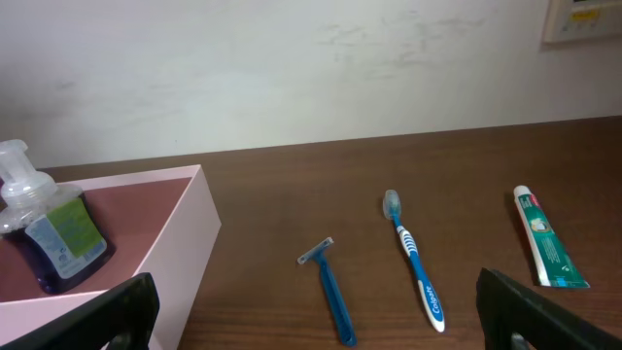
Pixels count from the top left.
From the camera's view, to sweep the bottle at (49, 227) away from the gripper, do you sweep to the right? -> No
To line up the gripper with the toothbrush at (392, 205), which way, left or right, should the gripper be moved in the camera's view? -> Right
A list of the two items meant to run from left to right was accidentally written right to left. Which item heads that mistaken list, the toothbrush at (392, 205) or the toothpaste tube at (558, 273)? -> The toothpaste tube
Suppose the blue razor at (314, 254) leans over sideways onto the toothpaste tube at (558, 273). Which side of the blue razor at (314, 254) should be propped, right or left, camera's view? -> Right
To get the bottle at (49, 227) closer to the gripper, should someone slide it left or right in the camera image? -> Right
